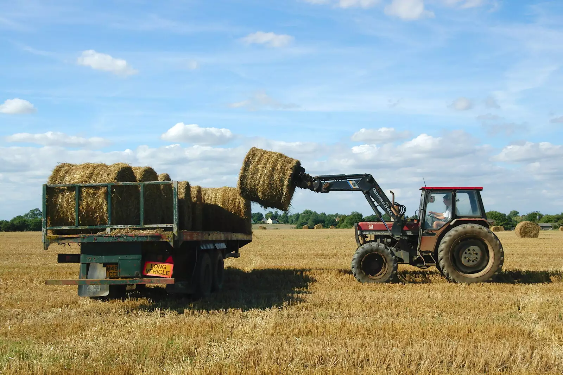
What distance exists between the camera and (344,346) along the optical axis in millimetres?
5766

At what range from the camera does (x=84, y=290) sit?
28.3 feet

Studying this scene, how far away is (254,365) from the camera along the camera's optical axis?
5.15m

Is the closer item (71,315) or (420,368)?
(420,368)

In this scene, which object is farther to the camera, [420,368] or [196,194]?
[196,194]

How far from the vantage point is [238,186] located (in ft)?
35.3

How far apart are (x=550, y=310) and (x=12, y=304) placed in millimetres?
8601

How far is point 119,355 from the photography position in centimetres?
549

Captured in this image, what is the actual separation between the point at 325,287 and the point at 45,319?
17.1 feet

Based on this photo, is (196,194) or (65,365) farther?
(196,194)

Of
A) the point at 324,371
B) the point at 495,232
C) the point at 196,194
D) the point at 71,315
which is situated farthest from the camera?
the point at 495,232

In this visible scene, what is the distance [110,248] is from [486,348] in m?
5.61

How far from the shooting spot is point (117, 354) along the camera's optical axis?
5.53m

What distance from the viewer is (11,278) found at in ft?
40.5

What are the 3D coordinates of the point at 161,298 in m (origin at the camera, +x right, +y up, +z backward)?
(-2.20, -2.03, -9.56)

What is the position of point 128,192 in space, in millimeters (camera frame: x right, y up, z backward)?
(-2477, -85, -8453)

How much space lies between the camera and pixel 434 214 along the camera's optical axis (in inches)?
457

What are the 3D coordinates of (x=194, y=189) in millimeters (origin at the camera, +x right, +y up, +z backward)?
(-1849, -45, -11102)

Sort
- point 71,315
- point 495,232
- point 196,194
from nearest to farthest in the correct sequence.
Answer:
point 71,315 → point 196,194 → point 495,232

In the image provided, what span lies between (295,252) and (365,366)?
14.9m

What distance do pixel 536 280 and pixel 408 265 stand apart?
4144 mm

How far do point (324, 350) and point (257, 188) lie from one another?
5.48 m

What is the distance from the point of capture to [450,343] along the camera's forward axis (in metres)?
5.83
